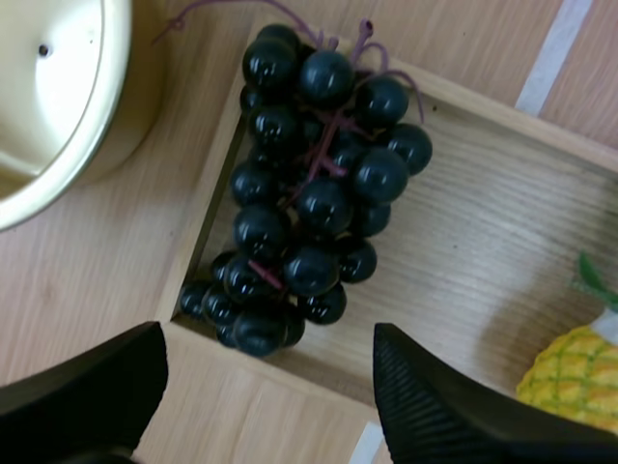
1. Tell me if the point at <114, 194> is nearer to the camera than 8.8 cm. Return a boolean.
False
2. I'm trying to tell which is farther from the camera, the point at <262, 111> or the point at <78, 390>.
The point at <262, 111>
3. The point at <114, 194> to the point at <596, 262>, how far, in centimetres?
25.1 cm
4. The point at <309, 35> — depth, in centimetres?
15.3 cm
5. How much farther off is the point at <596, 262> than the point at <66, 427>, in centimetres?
10.8 cm
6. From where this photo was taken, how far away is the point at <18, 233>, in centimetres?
21.4 cm
